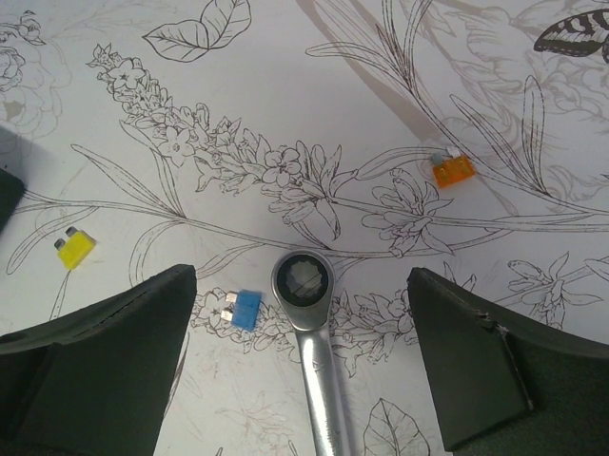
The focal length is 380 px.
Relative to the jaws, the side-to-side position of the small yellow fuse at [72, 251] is 12.8 cm to the left.
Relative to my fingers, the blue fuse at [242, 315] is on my left.
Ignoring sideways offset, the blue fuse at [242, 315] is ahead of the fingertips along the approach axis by 1.0 cm.
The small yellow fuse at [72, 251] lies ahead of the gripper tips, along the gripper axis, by 4.4 cm.
